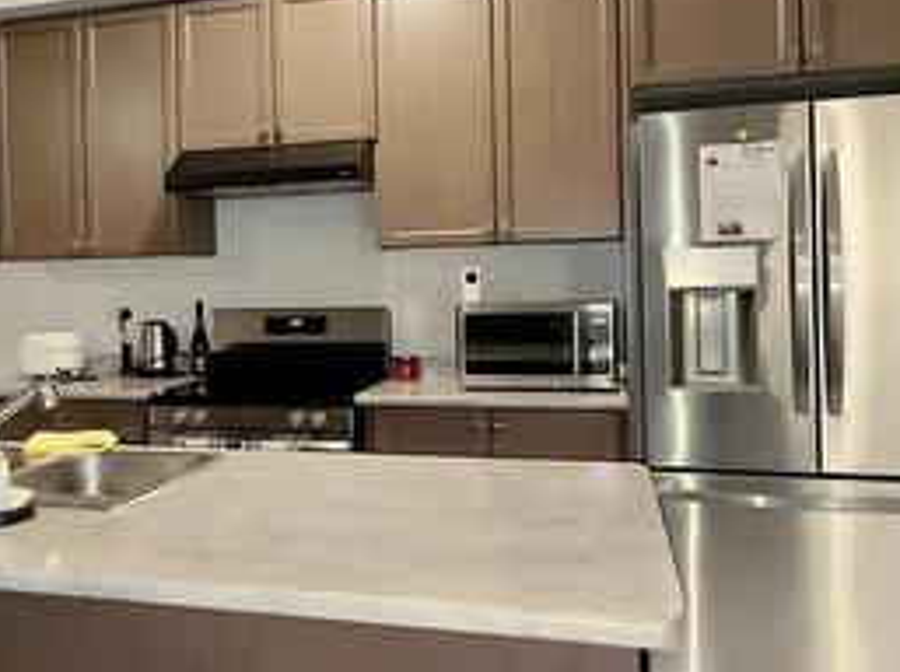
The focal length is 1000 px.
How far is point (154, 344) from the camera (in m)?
4.188
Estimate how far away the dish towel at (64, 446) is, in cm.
221.9
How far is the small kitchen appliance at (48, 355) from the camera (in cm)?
408.2
